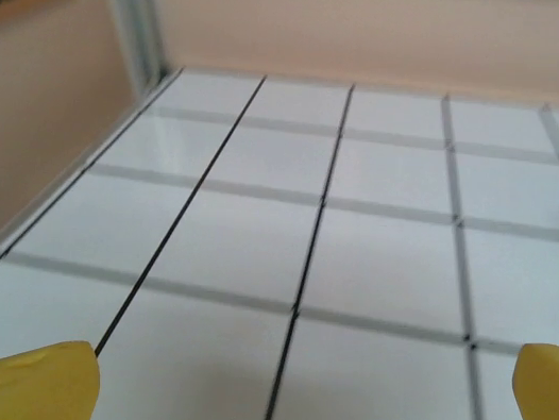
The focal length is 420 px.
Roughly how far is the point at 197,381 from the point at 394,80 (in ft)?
1.292

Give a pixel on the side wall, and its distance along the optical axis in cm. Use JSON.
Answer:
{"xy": [26, 134], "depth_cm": 36.2}

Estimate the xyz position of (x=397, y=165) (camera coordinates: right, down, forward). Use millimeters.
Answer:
(100, -38, 351)

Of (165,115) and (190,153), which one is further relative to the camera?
(165,115)

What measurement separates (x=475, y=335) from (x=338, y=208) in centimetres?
12.7

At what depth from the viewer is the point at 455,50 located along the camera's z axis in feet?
1.459

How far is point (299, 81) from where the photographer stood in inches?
18.61

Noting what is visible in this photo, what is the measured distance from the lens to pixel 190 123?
0.407m

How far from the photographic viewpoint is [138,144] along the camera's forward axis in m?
0.383

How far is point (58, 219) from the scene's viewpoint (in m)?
0.310

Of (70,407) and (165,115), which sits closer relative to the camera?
(70,407)

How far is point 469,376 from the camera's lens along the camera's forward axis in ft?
0.700

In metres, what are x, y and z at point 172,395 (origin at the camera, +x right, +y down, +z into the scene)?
(-0.053, 0.093, 0.212)

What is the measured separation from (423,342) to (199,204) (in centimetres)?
18.4

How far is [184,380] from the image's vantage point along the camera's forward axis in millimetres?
218

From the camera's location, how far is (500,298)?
0.816ft

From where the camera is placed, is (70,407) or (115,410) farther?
(115,410)

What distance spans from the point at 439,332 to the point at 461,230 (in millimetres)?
90
